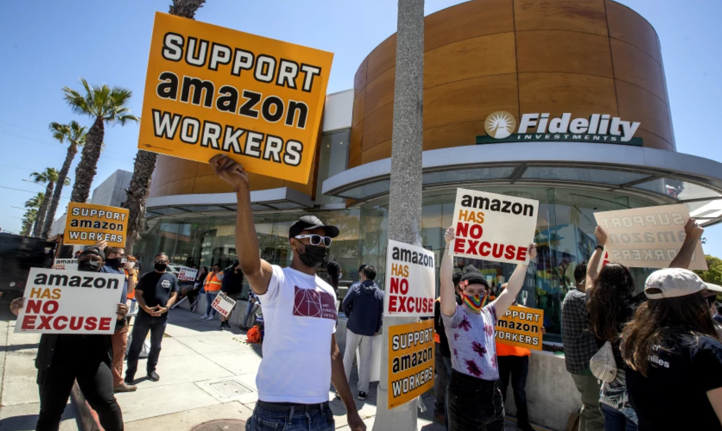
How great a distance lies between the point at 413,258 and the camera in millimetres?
3510

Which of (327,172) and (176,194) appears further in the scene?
(176,194)

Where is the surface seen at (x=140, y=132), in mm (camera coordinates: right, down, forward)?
(-1489, -561, 2438)

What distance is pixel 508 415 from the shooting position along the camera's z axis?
5.56 meters

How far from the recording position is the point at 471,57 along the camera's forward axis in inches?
422

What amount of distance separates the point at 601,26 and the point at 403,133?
977cm

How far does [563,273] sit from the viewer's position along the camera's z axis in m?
10.1

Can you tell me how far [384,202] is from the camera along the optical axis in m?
13.1

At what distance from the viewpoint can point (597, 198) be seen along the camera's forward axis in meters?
10.7

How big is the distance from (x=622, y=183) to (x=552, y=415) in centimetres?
728

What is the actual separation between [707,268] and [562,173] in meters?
5.36

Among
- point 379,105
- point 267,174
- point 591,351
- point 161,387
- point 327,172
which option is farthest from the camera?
point 327,172

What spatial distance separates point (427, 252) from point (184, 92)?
2641mm

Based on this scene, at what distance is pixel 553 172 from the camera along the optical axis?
30.5 feet

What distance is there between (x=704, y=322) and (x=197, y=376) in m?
6.79

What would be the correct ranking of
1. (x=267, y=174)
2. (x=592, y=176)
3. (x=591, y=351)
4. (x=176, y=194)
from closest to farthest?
1. (x=267, y=174)
2. (x=591, y=351)
3. (x=592, y=176)
4. (x=176, y=194)

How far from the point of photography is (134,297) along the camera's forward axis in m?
7.14

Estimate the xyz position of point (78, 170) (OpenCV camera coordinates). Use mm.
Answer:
(-12341, -1973, 15758)

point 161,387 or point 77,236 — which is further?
point 77,236

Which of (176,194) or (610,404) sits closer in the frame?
(610,404)

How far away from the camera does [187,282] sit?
48.9 feet

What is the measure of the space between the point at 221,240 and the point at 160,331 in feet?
47.2

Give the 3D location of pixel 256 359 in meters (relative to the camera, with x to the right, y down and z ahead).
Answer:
(-2.23, 3.08, 7.70)
